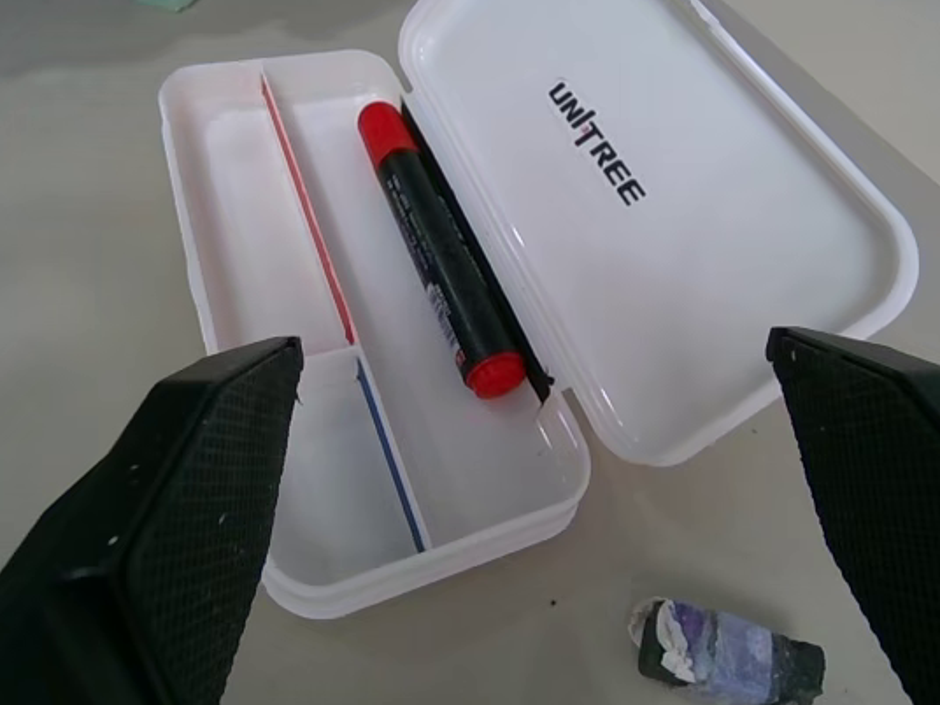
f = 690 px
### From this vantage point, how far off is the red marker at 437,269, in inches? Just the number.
7.9

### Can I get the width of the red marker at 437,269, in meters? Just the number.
0.015

